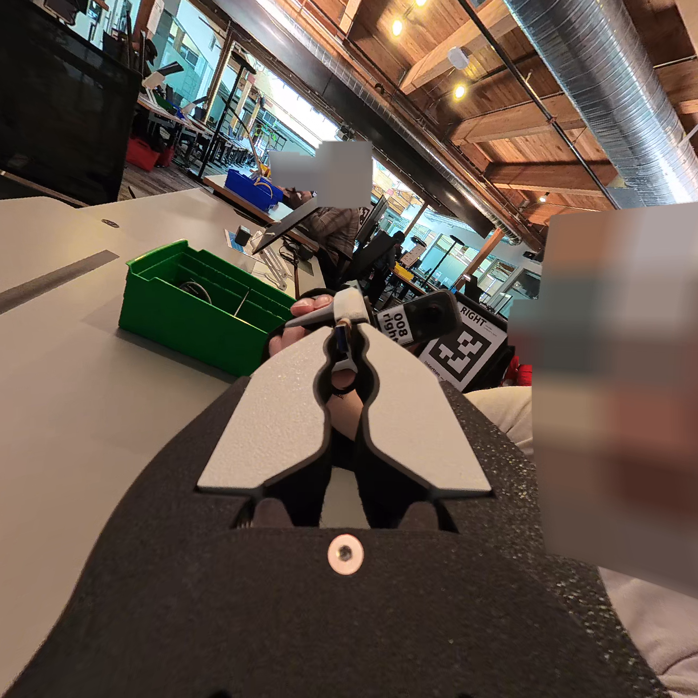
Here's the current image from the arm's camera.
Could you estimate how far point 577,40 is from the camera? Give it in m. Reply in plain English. Along the camera's viewing axis, point 577,40 is 1.82 m out.
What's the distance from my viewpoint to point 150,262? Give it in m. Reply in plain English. The range from the camera to point 150,262 is 0.44 m.
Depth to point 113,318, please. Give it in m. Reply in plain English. The camera is separated from point 113,318 by 0.43 m.
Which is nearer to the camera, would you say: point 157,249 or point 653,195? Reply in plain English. Point 157,249 and point 653,195 differ in depth, and the closer of them is point 157,249.
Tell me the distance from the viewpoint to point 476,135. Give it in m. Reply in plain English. The distance from the camera to point 476,135 is 4.66 m.
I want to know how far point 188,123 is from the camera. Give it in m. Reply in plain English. Measured from the camera, point 188,123 is 4.16 m away.
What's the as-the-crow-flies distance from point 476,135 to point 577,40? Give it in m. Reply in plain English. The direct distance between point 476,135 and point 577,40 works out to 3.25 m.
